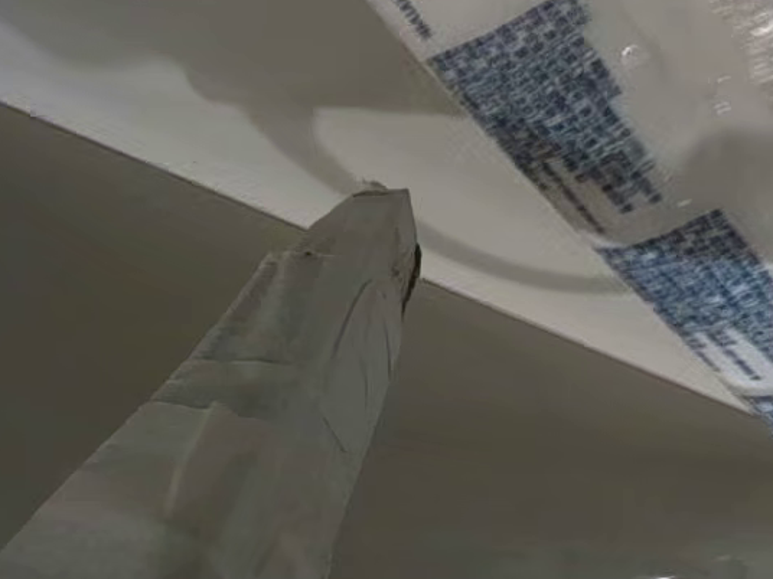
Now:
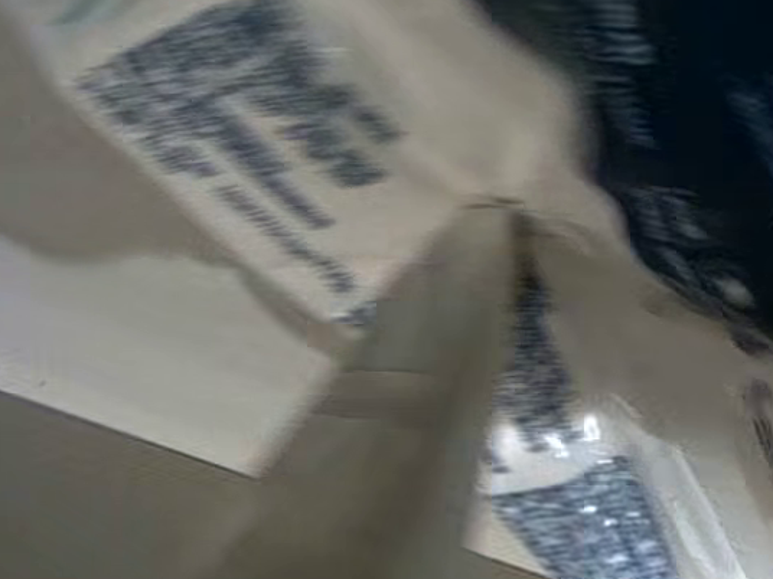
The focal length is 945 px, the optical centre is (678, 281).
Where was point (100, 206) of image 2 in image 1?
out of view
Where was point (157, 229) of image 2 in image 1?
out of view
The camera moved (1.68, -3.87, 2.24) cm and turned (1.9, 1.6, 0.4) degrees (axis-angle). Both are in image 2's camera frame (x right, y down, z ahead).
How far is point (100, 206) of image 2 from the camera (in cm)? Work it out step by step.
Match in image 1: out of view, so can't triangulate
Depth by eye ≈ 15.4 cm
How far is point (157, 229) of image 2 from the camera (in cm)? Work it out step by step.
Match in image 1: out of view, so can't triangulate
Depth by eye ≈ 15.6 cm
